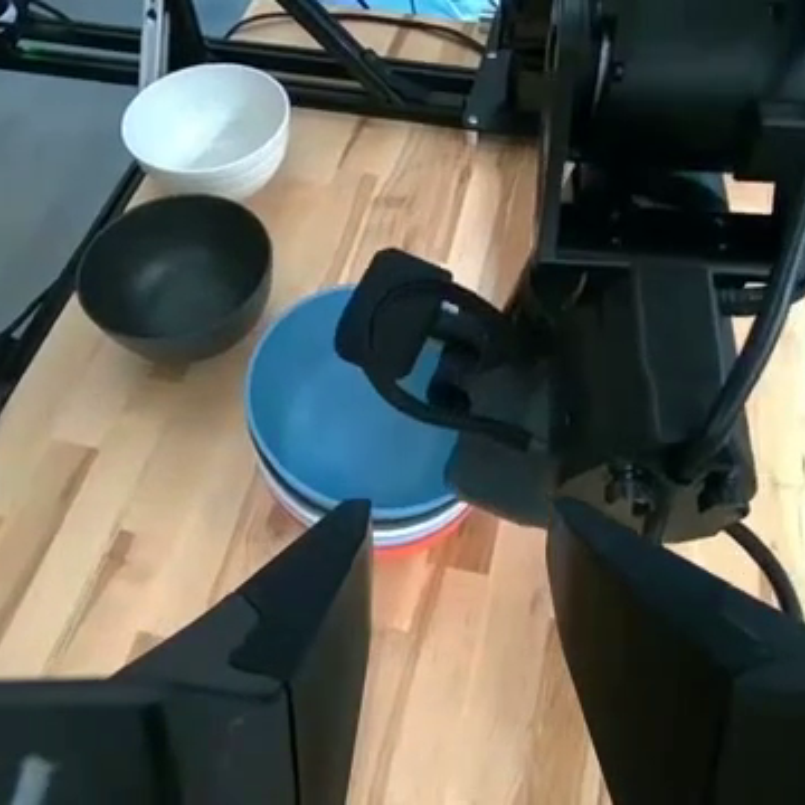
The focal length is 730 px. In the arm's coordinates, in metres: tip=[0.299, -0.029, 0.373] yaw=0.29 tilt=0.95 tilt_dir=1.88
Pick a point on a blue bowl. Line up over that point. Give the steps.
Blue bowl: pixel (349, 450)
Going straight down, the gripper lands at: (430, 798)
Offset right in the image ≈ -0.049 m
Offset up in the image ≈ 0.185 m
Image right, in the arm's axes = (cos(yaw), sin(yaw)) = (cos(0.29), sin(0.29)) = (0.958, 0.286)
Image up, in the arm's axes = (-sin(yaw), cos(yaw)) = (-0.286, 0.958)
Move = offset right * image right + offset up * image up = -0.049 * (0.958, 0.286) + 0.185 * (-0.286, 0.958) = (-0.100, 0.163) m
New position = tip + move = (0.299, -0.029) + (-0.100, 0.163) = (0.199, 0.134) m
Length of the move = sqrt((-0.100)^2 + 0.163^2) = 0.191 m
Lined up before moving (within 0.02 m)? 0.191 >= 0.02, so no
